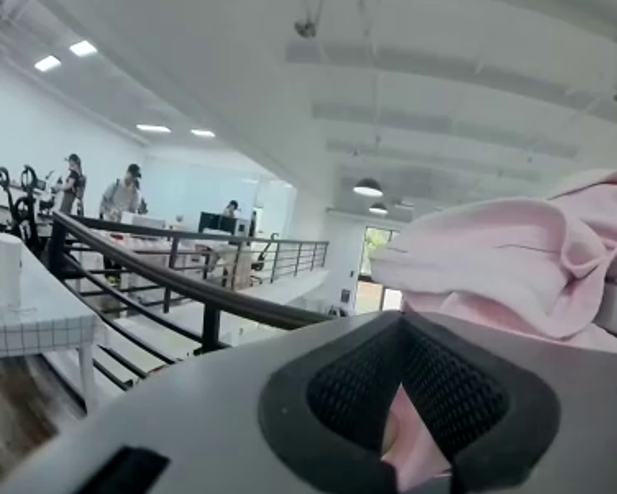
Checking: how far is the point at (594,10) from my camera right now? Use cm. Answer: 53.4 centimeters
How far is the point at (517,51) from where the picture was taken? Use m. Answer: 1.570 meters
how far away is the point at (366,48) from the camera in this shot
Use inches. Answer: 98.6 inches
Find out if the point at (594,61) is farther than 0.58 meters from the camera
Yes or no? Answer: Yes
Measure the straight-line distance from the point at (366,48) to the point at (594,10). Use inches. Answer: 107.1 inches
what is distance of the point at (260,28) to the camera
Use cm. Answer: 250.4 centimeters
